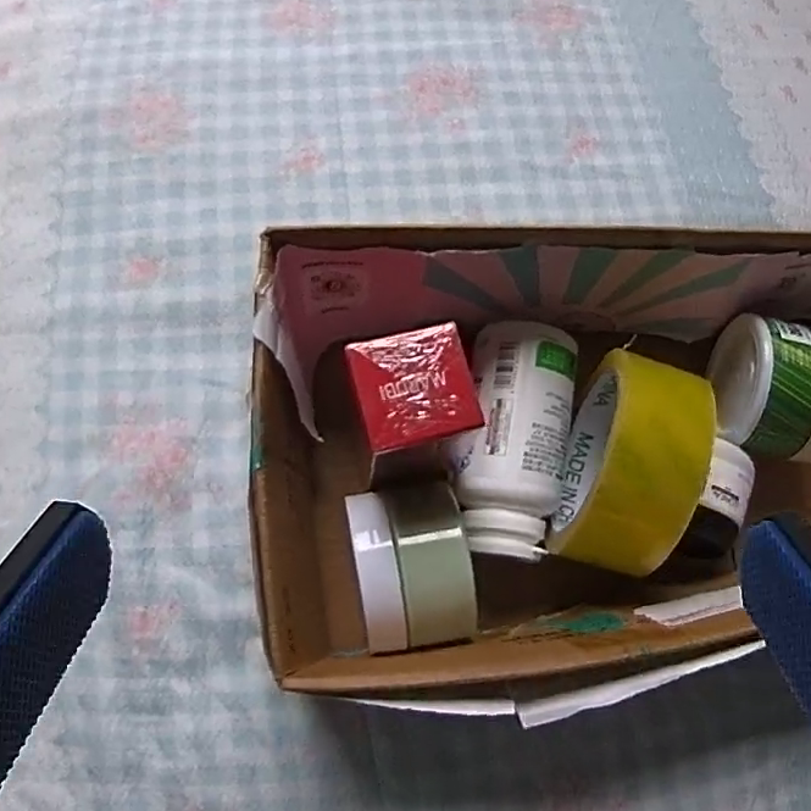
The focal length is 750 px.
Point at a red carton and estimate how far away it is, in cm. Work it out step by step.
Position in the image: (412, 388)
Edge pixels: (359, 417), (472, 386)
Span in the image = sqrt((472 - 359)^2 + (417 - 386)^2) = 117 px
True span: about 4.1 cm
Depth = focal length * true span / span in the image = 750 * 4.1 / 117 = 26.3 cm
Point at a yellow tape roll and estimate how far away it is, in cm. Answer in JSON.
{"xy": [642, 461], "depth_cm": 27.7}
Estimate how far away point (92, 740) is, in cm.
28.0
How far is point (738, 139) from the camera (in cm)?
45.9
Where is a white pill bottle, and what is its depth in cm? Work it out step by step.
Position in the image: (514, 431)
Edge pixels: (495, 557), (533, 322)
Span in the image = sqrt((533 - 495)^2 + (557 - 322)^2) = 238 px
True span: about 10.6 cm
Depth = focal length * true span / span in the image = 750 * 10.6 / 238 = 33.4 cm
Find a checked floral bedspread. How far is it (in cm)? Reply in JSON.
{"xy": [62, 162], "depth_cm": 39.8}
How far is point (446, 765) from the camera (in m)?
0.30
